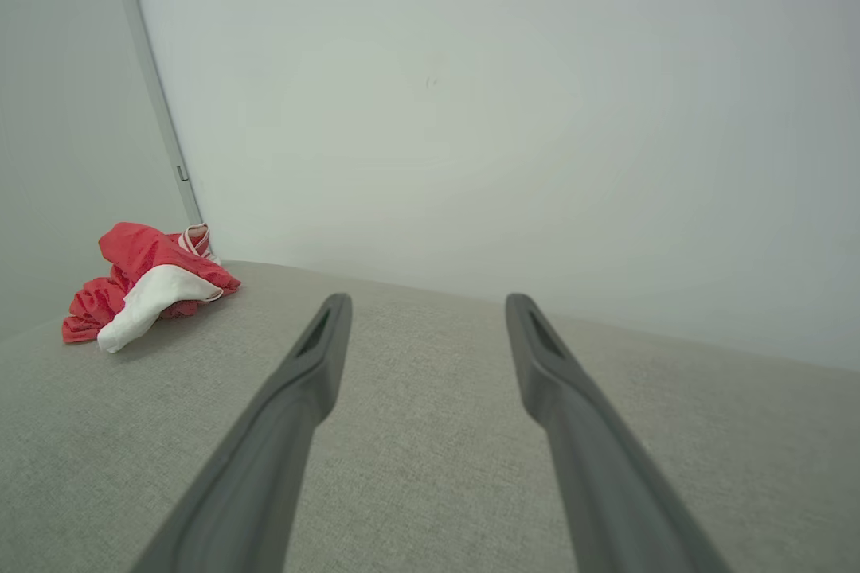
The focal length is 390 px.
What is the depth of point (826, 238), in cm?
43.4
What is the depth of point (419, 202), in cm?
66.3
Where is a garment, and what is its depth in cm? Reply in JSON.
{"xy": [142, 251], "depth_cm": 42.8}
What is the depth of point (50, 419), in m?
0.304
